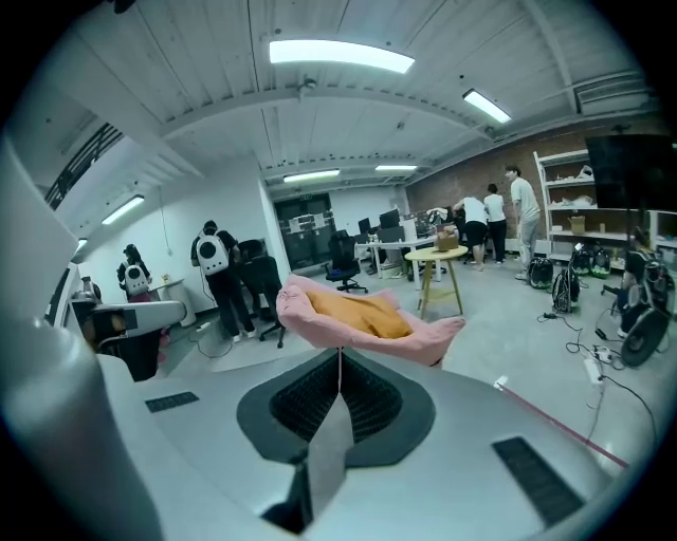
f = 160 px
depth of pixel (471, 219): 2.26 meters
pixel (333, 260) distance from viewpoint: 2.80 meters
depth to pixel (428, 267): 1.31 meters
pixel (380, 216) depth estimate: 2.79 meters
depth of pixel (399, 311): 1.01 meters
